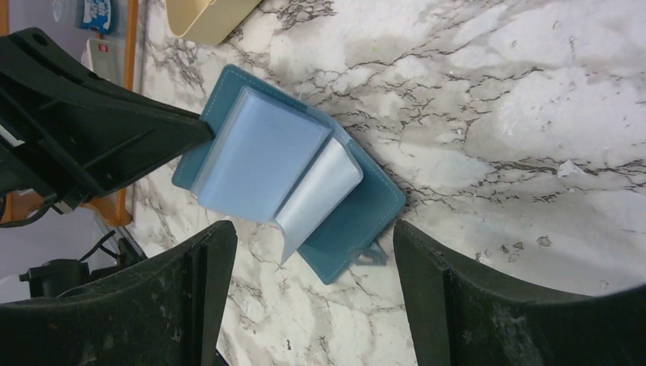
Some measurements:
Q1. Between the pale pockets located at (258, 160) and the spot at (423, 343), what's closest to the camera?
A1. the spot at (423, 343)

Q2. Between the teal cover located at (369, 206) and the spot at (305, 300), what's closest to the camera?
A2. the teal cover located at (369, 206)

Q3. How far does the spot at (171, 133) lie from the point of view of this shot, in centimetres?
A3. 21.5 centimetres

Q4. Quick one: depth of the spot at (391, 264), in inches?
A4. 8.9 inches

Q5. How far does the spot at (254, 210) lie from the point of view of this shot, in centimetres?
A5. 24.6 centimetres

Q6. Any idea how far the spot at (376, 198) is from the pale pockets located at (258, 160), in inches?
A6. 3.3 inches

